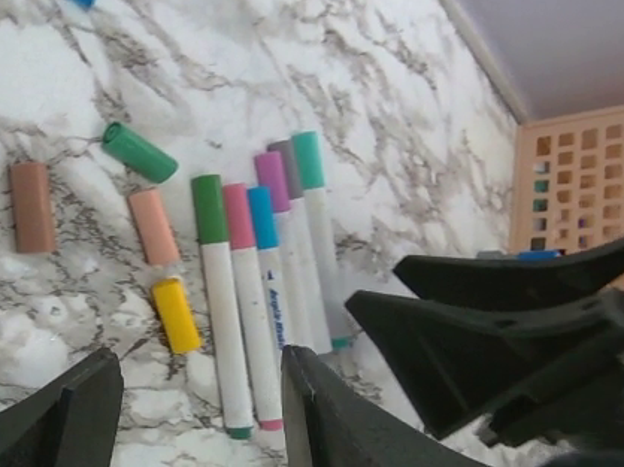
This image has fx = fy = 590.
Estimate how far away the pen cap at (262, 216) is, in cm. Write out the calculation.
Physical size ≈ 3.0 cm
Edges: (257, 186), (268, 248)
Size in pixels = √((268 - 257)² + (248 - 186)²) = 63 px
Distance from the camera = focal length × physical size / size in pixels = 590 × 3.0 / 63 = 28.1 cm
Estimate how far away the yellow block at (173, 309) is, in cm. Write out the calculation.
Physical size ≈ 3.2 cm
Edges: (164, 279), (187, 351)
Size in pixels = √((187 - 164)² + (351 - 279)²) = 76 px
Distance from the camera = focal length × physical size / size in pixels = 590 × 3.2 / 76 = 24.8 cm
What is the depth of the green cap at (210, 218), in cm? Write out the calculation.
Physical size ≈ 3.0 cm
Edges: (205, 174), (214, 242)
Size in pixels = √((214 - 205)² + (242 - 174)²) = 69 px
Distance from the camera = focal length × physical size / size in pixels = 590 × 3.0 / 69 = 25.7 cm
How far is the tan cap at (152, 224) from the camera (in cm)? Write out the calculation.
Physical size ≈ 3.1 cm
Edges: (141, 191), (165, 264)
Size in pixels = √((165 - 141)² + (264 - 191)²) = 77 px
Distance from the camera = focal length × physical size / size in pixels = 590 × 3.1 / 77 = 23.8 cm
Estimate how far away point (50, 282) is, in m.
0.209
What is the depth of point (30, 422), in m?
0.093
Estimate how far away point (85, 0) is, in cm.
21.7
